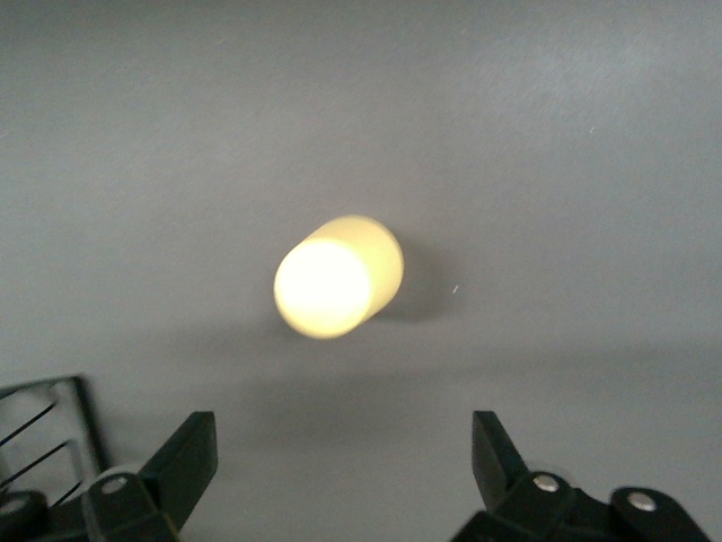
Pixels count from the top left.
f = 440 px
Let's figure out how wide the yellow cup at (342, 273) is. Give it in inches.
~2.3 inches

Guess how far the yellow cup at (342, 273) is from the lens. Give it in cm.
~24.6 centimetres

